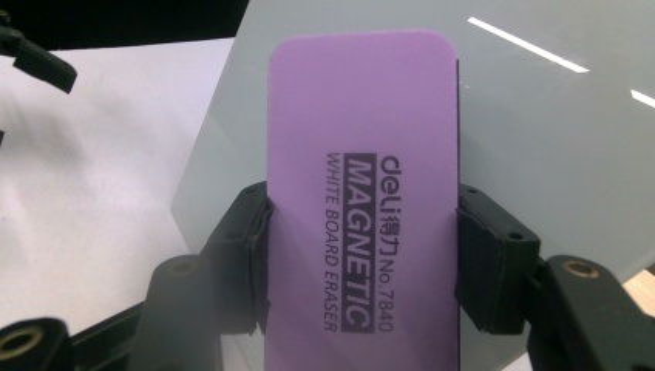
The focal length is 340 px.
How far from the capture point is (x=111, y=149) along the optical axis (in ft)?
1.007

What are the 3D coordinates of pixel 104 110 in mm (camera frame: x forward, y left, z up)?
(341, 228, 76)

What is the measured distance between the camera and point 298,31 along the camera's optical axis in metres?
0.172

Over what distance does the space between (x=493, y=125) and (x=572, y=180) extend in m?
0.031

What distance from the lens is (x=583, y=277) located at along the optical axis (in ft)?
0.206

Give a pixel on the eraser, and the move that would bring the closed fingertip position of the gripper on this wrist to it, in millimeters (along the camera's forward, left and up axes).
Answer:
(359, 209), offset (-25, 1, 0)

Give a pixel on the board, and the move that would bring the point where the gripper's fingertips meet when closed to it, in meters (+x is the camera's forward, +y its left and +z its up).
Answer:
(556, 155), offset (0.000, -0.069, 0.017)

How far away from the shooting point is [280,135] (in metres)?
0.091

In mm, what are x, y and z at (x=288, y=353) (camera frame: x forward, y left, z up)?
(88, 10, -44)

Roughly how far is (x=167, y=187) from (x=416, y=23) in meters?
0.241

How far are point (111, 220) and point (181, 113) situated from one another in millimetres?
151

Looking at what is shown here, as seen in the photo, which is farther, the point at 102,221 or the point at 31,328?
the point at 102,221

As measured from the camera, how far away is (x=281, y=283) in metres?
0.090

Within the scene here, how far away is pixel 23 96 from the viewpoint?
330mm

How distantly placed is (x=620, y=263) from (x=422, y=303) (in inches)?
2.70

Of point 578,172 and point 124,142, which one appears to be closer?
point 578,172

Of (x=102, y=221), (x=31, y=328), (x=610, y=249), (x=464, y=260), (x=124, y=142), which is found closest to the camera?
(x=31, y=328)

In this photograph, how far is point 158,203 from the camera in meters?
0.277

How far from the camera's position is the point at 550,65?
0.113 metres
